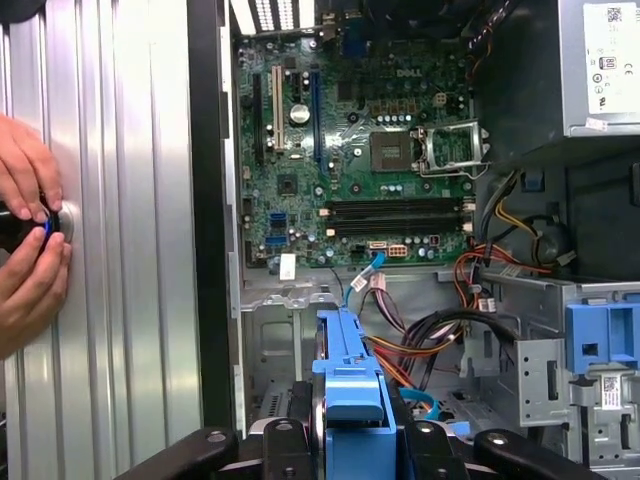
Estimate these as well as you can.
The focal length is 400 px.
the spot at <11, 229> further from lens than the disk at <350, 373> Yes
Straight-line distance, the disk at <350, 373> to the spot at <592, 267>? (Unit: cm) 37.0 cm
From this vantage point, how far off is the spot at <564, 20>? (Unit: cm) 27.8 cm
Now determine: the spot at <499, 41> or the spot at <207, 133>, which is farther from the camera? The spot at <499, 41>
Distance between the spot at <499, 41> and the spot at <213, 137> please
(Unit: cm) 28.6 cm
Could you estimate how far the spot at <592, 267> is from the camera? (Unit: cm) 39.5 cm
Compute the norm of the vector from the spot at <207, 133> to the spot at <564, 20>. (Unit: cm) 26.3 cm
